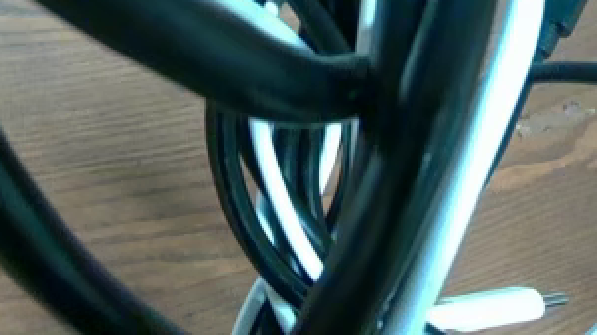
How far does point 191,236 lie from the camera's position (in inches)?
14.61

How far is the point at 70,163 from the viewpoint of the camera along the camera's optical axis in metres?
0.377

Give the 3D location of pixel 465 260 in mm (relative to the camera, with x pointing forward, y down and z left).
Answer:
(406, 57, -102)

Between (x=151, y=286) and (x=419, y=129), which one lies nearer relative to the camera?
(x=419, y=129)

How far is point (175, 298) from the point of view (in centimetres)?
35.0

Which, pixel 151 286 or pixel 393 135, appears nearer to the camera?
pixel 393 135

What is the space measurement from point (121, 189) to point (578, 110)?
343mm

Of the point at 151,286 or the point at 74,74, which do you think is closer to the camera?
the point at 151,286

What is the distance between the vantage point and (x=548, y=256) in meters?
0.422

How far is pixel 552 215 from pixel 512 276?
0.199 feet

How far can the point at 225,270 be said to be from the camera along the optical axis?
1.197 ft

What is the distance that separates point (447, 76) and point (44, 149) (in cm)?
36.1

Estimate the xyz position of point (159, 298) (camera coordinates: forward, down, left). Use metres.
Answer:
(0.348, 0.071, 0.076)

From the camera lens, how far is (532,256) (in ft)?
1.376

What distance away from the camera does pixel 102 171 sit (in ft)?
1.245

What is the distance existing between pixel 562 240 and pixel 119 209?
0.283 metres

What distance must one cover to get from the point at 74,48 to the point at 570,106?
1.197 ft

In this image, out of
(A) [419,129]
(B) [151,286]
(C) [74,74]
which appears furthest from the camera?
(C) [74,74]

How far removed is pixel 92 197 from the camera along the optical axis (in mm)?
369

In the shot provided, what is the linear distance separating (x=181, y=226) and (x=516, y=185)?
229 mm

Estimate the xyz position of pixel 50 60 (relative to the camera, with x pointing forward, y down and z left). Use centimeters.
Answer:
(41.3, -7.1, 16.4)

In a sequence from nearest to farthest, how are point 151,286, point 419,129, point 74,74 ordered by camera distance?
point 419,129 → point 151,286 → point 74,74

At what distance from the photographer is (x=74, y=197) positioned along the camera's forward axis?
0.367 metres
